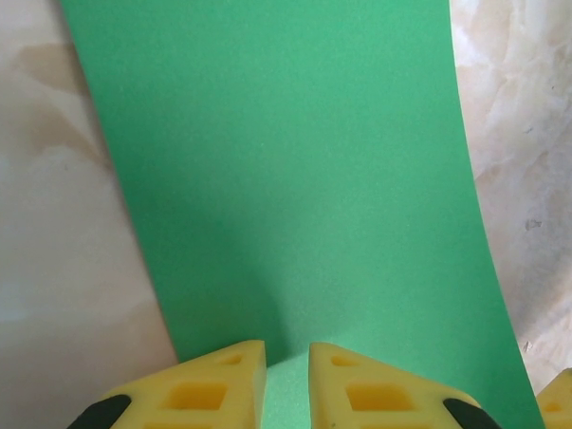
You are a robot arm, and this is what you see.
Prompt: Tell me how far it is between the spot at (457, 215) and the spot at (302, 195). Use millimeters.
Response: 67 millimeters

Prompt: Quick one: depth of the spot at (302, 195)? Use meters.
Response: 0.090 meters

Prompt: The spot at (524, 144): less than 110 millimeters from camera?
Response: No

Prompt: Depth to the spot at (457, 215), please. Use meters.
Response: 0.128 meters

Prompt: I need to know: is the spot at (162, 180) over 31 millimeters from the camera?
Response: Yes

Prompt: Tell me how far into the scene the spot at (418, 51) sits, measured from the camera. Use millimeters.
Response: 102 millimeters

